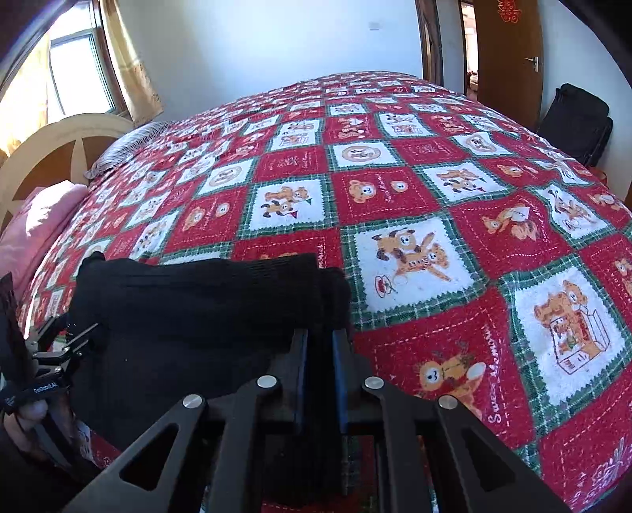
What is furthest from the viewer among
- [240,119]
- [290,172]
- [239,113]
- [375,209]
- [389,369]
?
[239,113]

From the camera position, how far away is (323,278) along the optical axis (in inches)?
5.27

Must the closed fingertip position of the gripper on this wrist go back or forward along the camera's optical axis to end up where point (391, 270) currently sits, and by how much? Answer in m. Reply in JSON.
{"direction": "forward", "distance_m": 0.030}

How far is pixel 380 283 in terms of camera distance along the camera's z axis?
15.6 cm

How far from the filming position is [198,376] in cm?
12.2

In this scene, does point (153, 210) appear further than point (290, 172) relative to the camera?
Yes

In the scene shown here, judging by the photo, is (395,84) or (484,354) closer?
(484,354)

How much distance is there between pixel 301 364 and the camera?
0.086 meters

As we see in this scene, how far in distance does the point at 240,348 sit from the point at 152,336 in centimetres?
7.4

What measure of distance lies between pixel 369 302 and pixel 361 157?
217mm

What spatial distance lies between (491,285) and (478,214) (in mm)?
83

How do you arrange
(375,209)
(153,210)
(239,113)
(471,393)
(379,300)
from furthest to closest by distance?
(239,113) > (153,210) > (375,209) > (379,300) > (471,393)

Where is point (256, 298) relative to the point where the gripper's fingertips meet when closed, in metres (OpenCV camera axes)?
(-0.036, -0.021, 0.004)

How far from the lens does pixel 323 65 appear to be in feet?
5.280

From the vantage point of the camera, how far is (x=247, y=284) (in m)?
0.139

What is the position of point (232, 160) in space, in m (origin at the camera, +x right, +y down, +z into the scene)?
(-0.149, -0.191, 0.367)

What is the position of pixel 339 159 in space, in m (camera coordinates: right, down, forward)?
(0.026, -0.146, 0.291)

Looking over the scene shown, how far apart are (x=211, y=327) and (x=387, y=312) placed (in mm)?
106

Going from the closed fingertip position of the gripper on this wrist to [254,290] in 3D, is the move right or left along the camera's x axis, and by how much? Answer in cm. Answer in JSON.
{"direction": "left", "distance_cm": 3.8}

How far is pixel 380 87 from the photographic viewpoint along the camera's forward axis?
0.629 meters

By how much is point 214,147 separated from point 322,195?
0.388m

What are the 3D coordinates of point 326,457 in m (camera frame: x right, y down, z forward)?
(0.003, 0.086, 0.088)

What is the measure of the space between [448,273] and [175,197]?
1.284ft

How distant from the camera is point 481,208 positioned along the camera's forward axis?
0.178 m

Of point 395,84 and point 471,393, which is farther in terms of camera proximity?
point 395,84

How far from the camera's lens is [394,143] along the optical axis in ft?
1.017

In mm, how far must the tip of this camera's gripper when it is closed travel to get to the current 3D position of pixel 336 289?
28
